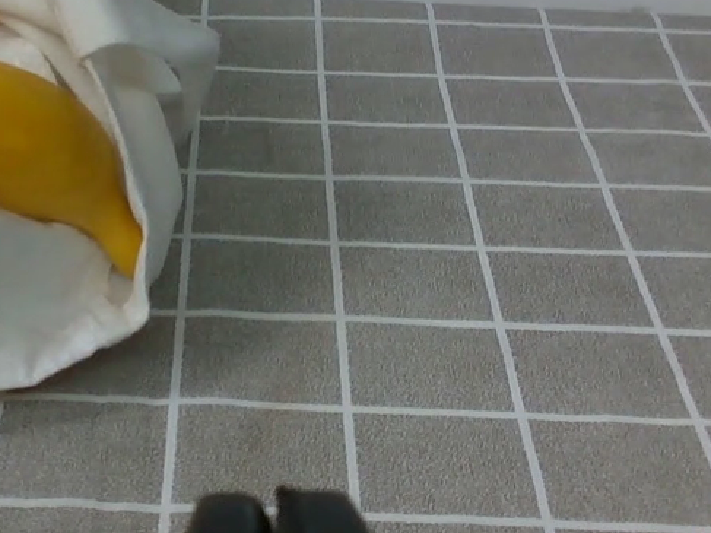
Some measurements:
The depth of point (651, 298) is 17.4 inches.
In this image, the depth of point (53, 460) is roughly 14.0 inches.
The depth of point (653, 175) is 19.7 inches.
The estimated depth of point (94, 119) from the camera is 14.5 inches.
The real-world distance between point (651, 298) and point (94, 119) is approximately 7.5 inches.
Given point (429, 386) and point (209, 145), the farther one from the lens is point (209, 145).
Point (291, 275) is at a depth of 17.0 inches.
